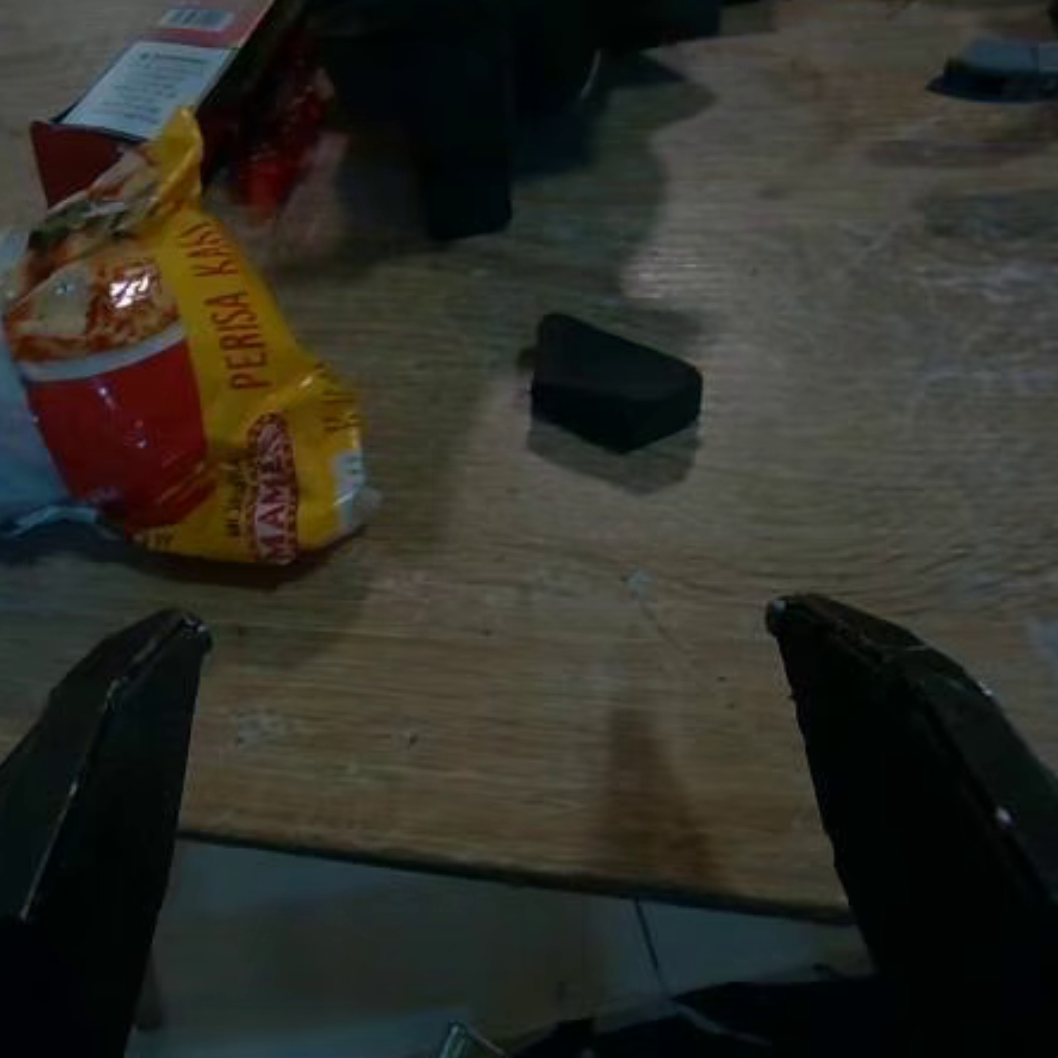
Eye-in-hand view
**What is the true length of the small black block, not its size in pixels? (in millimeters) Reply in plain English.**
I'd put the small black block at 31 millimetres.

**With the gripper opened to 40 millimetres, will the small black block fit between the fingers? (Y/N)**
Y

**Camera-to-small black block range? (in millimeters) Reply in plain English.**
I'd estimate 173 millimetres.

